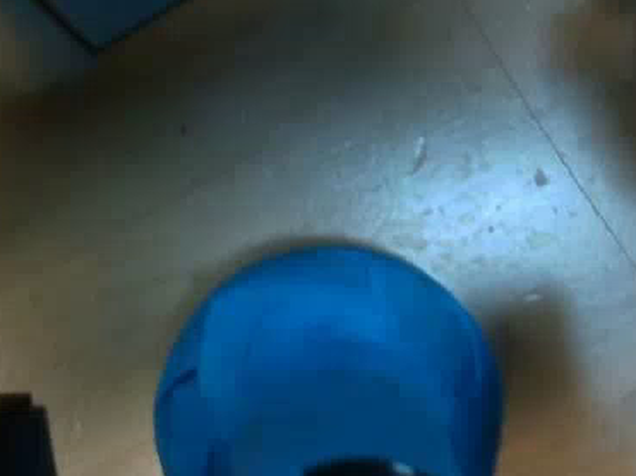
Q1. the depth at the blue tamper at x=328, y=377? [inches]
A1. 5

Q2. Can you measure the surface at x=184, y=79 to the desk at x=518, y=189? [inches]
A2. 2

Q3. In this picture, how far from the camera is the surface at x=90, y=232? [inches]
A3. 6

